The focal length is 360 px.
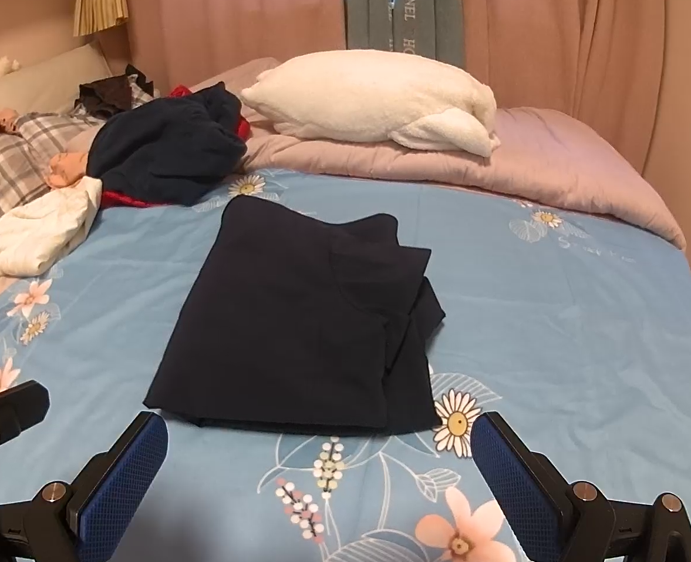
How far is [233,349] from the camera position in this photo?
306 millimetres

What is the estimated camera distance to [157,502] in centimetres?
22.9

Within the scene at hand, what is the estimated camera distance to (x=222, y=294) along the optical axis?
35.3 cm

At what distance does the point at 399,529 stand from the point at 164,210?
2.052 feet

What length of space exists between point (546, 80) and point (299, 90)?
2.884 ft

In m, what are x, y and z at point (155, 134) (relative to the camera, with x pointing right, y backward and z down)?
(-0.348, -0.578, -0.283)

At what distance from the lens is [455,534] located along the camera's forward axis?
0.706 ft

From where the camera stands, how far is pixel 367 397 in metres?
0.266

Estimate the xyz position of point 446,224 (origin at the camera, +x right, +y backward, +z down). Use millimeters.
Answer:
(154, -539, -88)

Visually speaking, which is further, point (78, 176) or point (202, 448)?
point (78, 176)

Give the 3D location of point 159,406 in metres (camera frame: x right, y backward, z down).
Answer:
(-0.161, -0.273, 0.107)

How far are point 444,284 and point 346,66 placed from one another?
47.5 cm

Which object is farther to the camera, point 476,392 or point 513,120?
point 513,120

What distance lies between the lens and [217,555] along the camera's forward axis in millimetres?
201

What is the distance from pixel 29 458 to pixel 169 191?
508 millimetres

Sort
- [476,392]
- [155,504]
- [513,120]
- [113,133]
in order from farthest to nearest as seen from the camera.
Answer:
[513,120]
[113,133]
[476,392]
[155,504]

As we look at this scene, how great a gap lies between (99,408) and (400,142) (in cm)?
62.5

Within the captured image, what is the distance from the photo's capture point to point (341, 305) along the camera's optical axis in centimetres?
33.7

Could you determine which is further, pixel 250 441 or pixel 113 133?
pixel 113 133

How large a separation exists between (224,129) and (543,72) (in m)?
1.034

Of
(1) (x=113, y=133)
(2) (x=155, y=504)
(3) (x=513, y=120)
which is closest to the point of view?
(2) (x=155, y=504)

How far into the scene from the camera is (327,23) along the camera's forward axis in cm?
101.2

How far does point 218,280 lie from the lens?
0.367 metres
